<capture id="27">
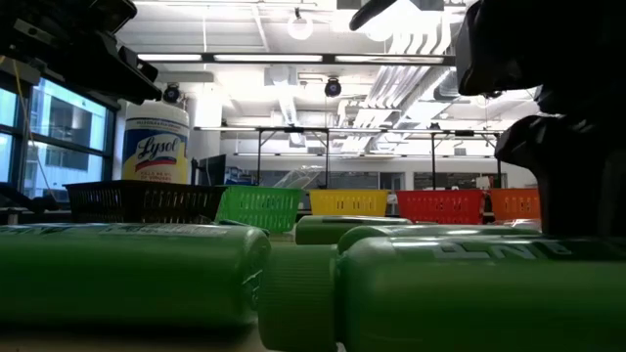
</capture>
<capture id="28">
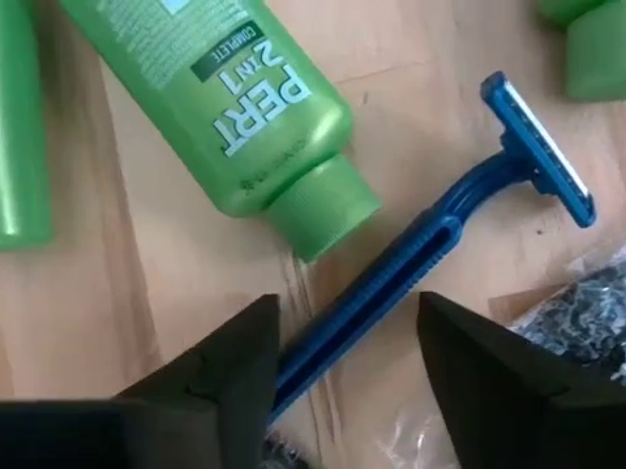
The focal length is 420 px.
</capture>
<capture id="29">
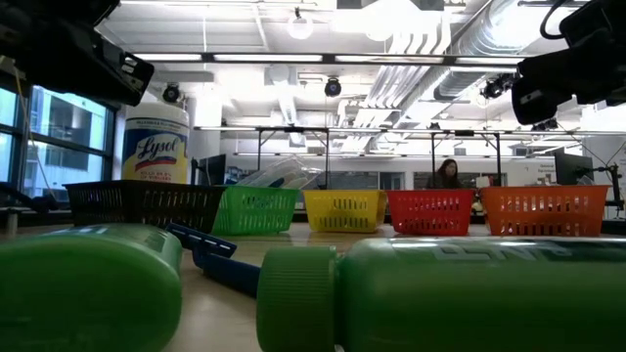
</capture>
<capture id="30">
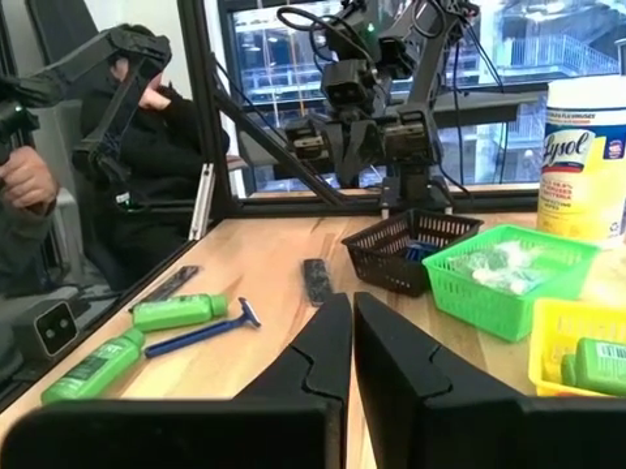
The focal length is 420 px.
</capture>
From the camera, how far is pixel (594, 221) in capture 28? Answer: Maybe 9.4 cm.
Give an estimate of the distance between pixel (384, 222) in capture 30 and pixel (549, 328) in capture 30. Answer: Looks like 27.1 cm.
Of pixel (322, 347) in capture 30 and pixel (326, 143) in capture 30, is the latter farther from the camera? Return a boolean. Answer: True
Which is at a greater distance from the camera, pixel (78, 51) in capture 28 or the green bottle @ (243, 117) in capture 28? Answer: Pixel (78, 51) in capture 28 is deeper.
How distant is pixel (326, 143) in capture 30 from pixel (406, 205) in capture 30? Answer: Close to 24.6 cm.
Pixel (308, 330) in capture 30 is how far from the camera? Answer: Roughly 8.2 cm from the viewpoint.
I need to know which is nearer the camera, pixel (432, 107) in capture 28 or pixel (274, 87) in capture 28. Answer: Pixel (274, 87) in capture 28 is nearer.
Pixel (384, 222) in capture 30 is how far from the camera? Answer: Its depth is about 57.2 cm.
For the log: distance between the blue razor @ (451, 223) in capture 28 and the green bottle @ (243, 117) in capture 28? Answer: Around 5.1 cm.
